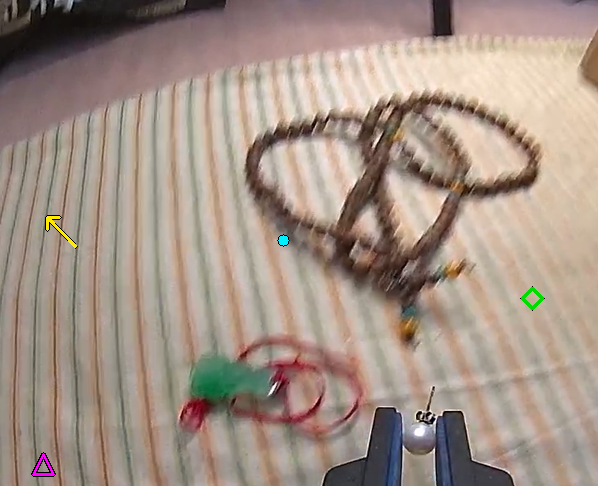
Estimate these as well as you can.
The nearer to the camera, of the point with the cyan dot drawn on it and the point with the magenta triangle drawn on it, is the point with the magenta triangle drawn on it.
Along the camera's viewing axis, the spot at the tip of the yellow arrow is 22 cm out.
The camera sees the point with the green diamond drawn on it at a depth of 19 cm.
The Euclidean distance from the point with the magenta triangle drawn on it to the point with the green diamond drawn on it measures 20 cm.
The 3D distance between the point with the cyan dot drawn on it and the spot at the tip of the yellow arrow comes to 12 cm.
